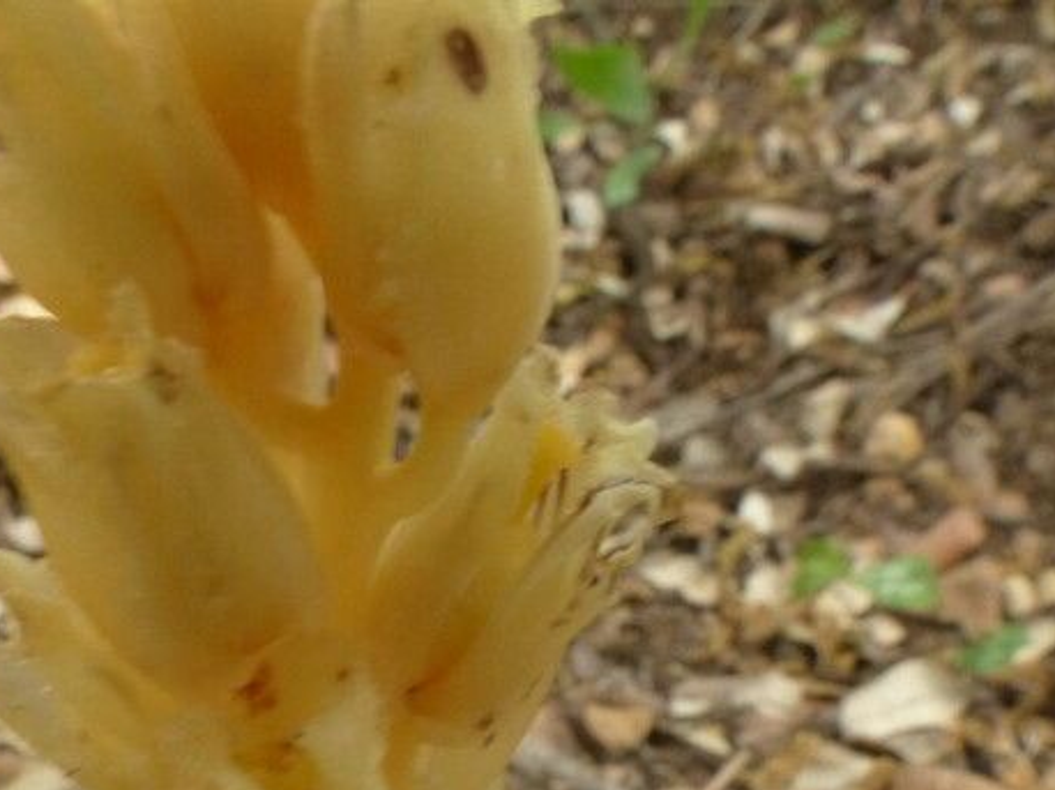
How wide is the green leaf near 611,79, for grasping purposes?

Probably around 1.2 cm.

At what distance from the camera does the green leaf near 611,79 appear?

41.3 cm or so.

